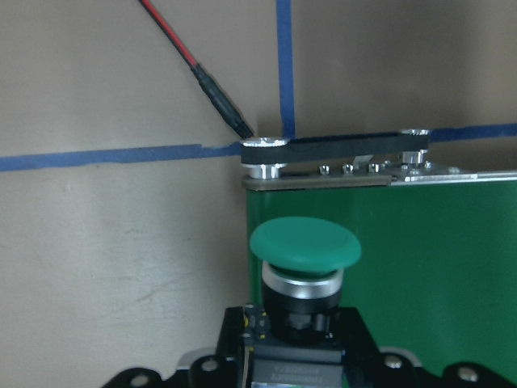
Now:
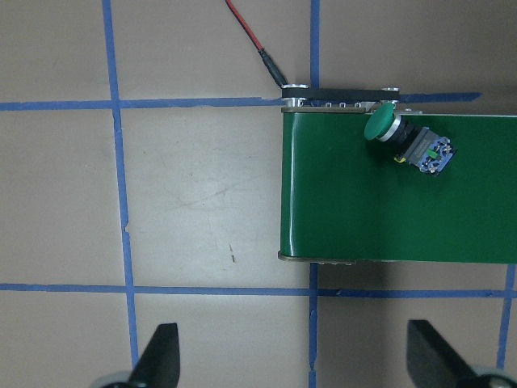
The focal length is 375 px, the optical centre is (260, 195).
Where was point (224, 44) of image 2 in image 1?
[128, 56]
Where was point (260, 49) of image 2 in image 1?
[194, 66]
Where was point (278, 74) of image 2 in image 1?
[227, 107]
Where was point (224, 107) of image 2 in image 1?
[139, 164]
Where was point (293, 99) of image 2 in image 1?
[263, 167]
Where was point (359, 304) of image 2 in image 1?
out of view
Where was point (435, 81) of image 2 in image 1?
[466, 109]
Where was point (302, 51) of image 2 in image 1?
[264, 66]
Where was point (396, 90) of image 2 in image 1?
[425, 133]
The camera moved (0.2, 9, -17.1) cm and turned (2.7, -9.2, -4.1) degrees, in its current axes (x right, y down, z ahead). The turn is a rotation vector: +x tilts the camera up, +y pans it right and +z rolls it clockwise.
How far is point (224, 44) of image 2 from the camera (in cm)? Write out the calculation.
Same point in image 1: (128, 56)
Lens distortion: small
With the camera's turn undone = (128, 56) rotated by (-2.7, 9.2, 4.1) degrees = (203, 74)
Disparity in y = 74 - 44 = 30 px
Pixels from centre = 74 - 195 = -121 px
Depth = (focal length * move down - pixels from centre * move ahead) / disparity = (375 * 9 - (-121) * (-17.1)) / 30 = (3375 - 2069.1) / 30 = 1305.9 / 30 = 43.5 cm
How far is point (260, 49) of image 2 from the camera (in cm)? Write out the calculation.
Same point in image 1: (194, 66)
Lens distortion: small
With the camera's turn undone = (194, 66) rotated by (-2.7, 9.2, 4.1) degrees = (264, 85)
Disparity in y = 85 - 49 = 36 px
Pixels from centre = 85 - 195 = -110 px
Depth = (focal length * move down - pixels from centre * move ahead) / disparity = (375 * 9 - (-110) * (-17.1)) / 36 = (3375 - 1881) / 36 = 1494 / 36 = 41.5 cm
